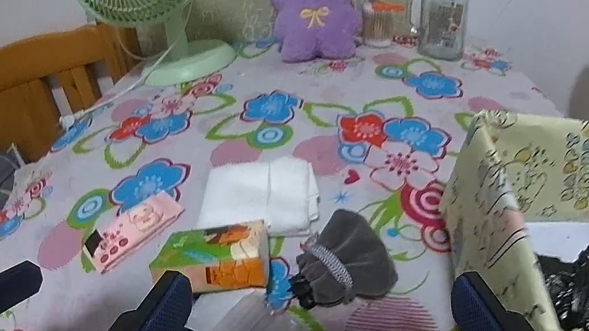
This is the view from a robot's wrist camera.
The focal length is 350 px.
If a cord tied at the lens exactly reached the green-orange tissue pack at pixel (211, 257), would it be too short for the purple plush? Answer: Yes
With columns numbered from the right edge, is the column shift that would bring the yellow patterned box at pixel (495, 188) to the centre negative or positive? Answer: Positive
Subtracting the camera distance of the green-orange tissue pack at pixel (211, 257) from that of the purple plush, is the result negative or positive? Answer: Positive
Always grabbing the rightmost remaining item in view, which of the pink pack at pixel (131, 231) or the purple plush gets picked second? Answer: The pink pack
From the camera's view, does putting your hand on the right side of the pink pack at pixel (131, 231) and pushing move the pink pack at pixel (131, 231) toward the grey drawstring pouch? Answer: No
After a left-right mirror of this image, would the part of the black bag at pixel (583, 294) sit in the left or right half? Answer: Left
